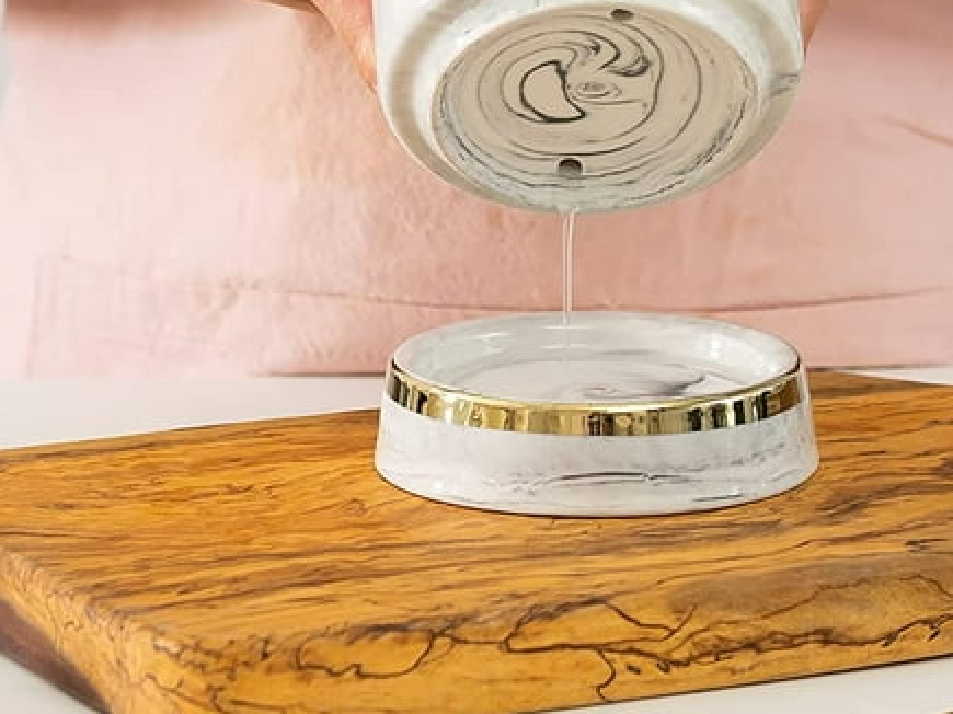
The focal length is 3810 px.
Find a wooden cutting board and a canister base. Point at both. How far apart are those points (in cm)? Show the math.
Wooden cutting board: at (588, 605), depth ≈ 89.8 cm
Canister base: at (596, 417), depth ≈ 97.6 cm
Difference in the image plane ≈ 3.6 cm
Depth difference = 97.6 - 89.8 = 7.8 cm
Straight-line distance = √(difference in the image plane² + depth difference²) = √(3.6² + 7.8²) = 8.6 cm
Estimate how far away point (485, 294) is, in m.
1.22
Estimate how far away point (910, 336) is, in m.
1.25
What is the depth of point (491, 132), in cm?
97.1
